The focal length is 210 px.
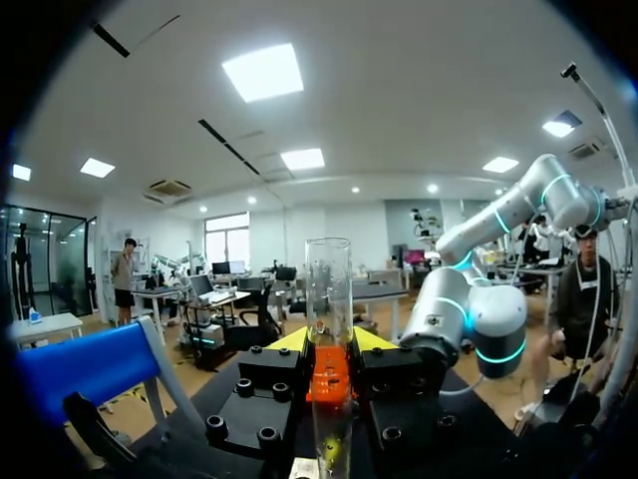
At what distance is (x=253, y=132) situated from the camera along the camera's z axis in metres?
2.193

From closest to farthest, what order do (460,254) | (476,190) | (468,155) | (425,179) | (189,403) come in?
(189,403)
(460,254)
(468,155)
(425,179)
(476,190)

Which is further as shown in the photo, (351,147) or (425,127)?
(351,147)

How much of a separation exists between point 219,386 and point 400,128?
116.73 inches

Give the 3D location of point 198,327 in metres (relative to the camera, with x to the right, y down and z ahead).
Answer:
(-1.289, 0.768, 1.703)

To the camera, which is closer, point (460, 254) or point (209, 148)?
point (460, 254)

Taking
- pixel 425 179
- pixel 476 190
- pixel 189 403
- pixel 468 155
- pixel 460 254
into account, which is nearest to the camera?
pixel 189 403

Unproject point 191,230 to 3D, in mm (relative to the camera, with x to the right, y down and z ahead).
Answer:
(-4061, -590, 5294)

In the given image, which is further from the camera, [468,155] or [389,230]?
[389,230]

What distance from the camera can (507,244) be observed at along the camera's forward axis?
12.979 feet

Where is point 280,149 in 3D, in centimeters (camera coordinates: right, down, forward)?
(-69.8, -143.9, 273.1)

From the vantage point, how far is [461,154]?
2.817m

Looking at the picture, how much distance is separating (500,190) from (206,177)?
6849mm

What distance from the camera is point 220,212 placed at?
200.15 inches

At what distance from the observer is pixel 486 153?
261.3 centimetres

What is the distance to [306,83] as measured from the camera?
150.1cm

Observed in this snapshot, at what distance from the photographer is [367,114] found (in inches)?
80.74

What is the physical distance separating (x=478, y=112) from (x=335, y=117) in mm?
1778

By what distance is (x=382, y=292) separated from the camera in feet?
6.043

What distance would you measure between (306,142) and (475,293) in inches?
112.54

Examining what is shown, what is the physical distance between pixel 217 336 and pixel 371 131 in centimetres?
323.7

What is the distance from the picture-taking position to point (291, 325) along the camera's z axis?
3.261 meters

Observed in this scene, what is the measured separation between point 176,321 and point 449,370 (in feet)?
14.269
